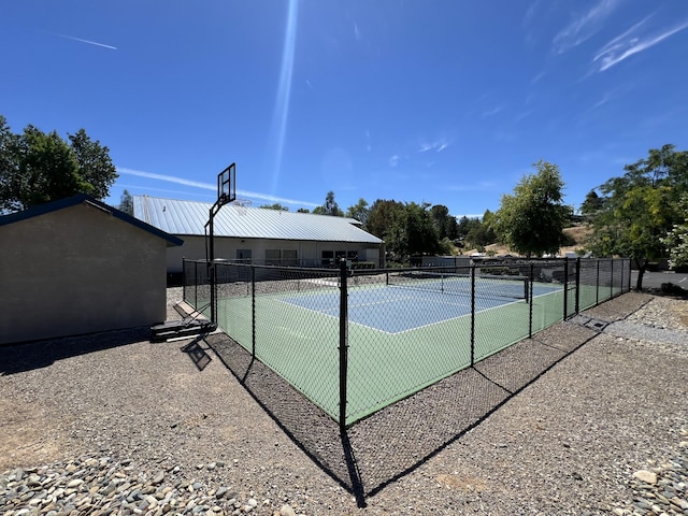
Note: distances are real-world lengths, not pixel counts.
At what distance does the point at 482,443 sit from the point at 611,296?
14.3m

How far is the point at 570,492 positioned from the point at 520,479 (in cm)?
38

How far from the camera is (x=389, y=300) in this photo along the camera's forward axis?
12922 millimetres

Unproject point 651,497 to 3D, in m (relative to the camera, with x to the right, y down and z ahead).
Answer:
(2.61, 2.03, 2.61)

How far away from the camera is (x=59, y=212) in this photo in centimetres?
762

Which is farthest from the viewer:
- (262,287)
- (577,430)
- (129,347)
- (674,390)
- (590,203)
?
(590,203)

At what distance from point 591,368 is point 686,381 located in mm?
1234

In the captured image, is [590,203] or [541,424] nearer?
[541,424]

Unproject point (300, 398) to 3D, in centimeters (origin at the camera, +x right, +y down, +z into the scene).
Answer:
(-64, 206, 450)

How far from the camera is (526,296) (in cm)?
1190

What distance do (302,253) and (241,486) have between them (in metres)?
25.5

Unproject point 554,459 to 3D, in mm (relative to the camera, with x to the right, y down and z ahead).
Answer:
(2132, 2045, 3115)

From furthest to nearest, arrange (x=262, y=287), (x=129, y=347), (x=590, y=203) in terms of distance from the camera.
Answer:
(x=590, y=203), (x=262, y=287), (x=129, y=347)

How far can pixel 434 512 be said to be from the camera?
8.10ft

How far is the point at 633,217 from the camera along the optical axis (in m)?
16.8

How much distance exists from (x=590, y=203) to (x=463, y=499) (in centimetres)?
7841

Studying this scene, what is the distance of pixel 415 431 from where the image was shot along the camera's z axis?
3.60 meters

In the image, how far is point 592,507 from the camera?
251cm

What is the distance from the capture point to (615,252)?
696 inches

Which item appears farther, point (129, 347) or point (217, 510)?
point (129, 347)

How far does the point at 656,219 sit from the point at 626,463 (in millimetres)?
17083

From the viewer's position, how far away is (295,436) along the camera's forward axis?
3.55 meters

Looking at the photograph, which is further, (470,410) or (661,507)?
(470,410)
